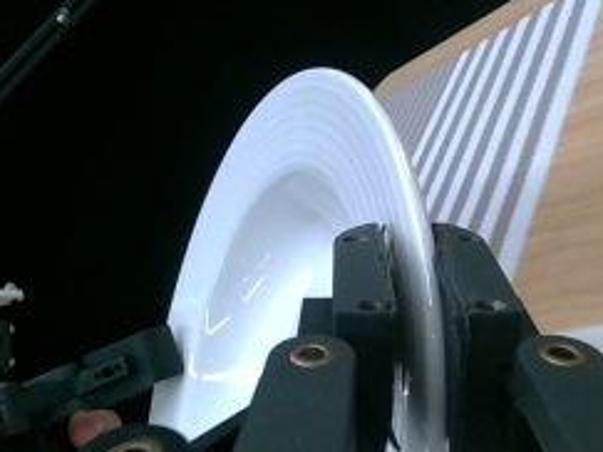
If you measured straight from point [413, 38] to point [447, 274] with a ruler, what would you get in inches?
Roughly 53.0 inches.
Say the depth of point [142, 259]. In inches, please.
Roughly 45.3 inches.
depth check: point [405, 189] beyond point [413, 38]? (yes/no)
No.
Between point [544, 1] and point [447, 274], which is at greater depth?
Point [544, 1].
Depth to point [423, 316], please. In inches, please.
Roughly 3.3 inches.
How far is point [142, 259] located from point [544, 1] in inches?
Roughly 36.7 inches.
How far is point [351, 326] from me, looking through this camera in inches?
Roughly 3.0 inches.
